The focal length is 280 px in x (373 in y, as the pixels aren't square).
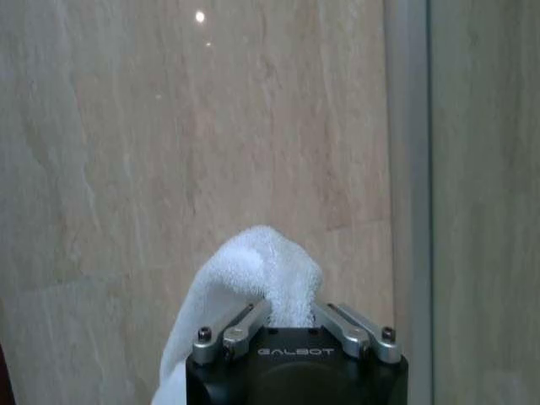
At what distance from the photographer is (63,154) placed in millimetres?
319

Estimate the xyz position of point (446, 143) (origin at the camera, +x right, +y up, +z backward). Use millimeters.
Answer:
(227, 62, -357)

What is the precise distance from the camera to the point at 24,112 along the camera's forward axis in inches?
12.18

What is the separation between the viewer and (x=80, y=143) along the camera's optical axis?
32.0 cm

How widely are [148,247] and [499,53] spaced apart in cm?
48.6

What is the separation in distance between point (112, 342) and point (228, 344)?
308 mm

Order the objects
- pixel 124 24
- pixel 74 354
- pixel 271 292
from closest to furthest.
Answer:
1. pixel 271 292
2. pixel 124 24
3. pixel 74 354

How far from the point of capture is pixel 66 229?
33.1 cm

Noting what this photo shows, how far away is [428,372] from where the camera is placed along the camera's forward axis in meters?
0.353

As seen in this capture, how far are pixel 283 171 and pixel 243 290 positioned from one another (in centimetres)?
18.1

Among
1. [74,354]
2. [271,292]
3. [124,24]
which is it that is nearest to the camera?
[271,292]

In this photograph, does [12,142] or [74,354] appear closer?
[12,142]

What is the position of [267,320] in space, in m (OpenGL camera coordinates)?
(-0.004, -0.052, -0.168)

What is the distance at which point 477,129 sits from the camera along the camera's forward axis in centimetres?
36.0

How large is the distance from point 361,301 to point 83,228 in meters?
0.369

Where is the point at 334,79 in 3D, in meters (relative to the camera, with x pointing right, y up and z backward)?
(0.076, 0.119, -0.340)

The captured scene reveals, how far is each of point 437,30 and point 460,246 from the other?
0.707 ft

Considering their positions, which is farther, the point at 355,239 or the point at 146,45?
the point at 355,239

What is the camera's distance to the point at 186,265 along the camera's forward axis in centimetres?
35.2

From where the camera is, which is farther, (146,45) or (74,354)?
(74,354)

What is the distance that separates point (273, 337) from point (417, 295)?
268 mm

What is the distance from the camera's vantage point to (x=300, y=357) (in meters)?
0.128

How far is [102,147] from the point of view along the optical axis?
0.323m
